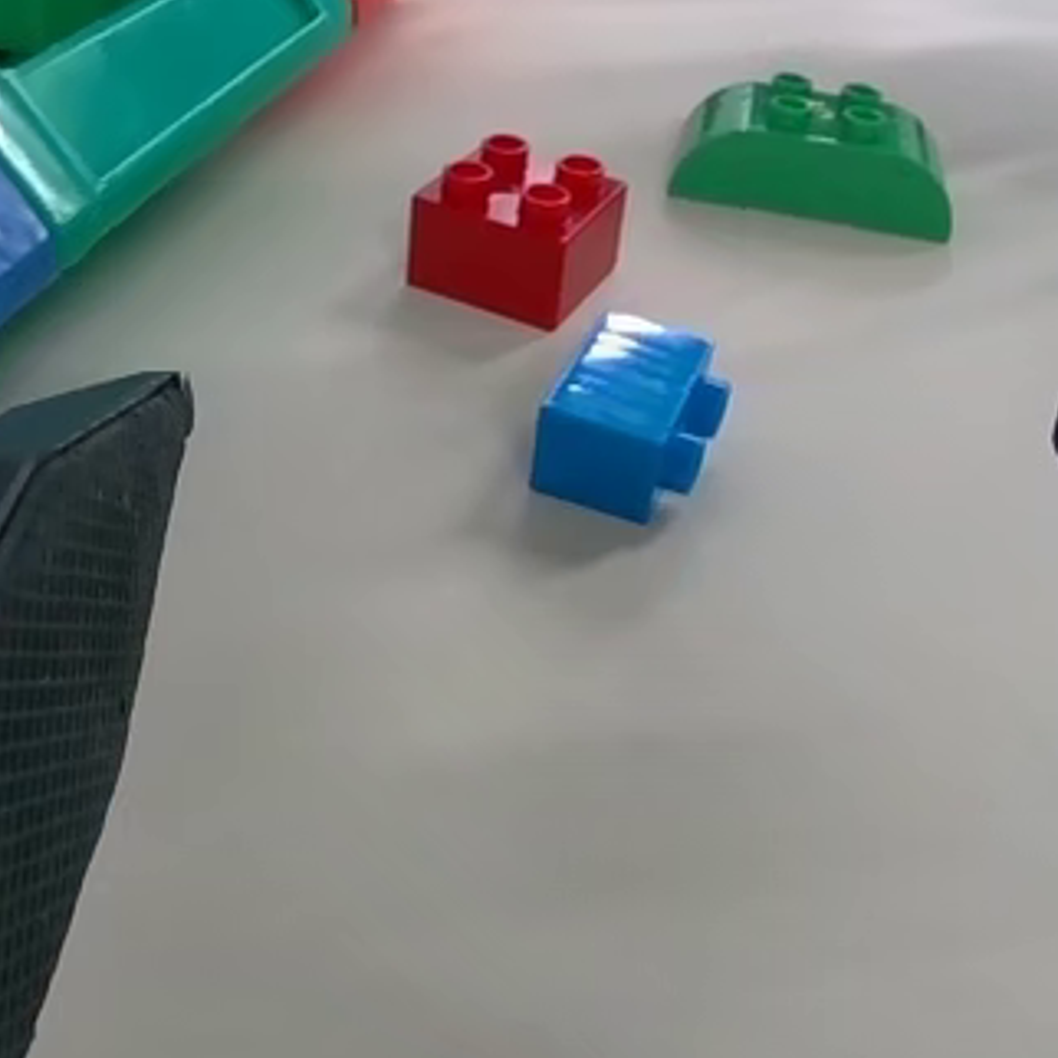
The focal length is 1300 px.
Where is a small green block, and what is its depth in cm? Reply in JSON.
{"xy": [780, 142], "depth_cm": 28.2}
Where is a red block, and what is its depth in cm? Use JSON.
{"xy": [517, 248], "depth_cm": 23.1}
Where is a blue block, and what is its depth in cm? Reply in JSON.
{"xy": [635, 412], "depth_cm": 18.8}
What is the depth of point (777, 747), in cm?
15.5
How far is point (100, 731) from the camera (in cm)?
8.1
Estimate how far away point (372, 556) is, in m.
0.177
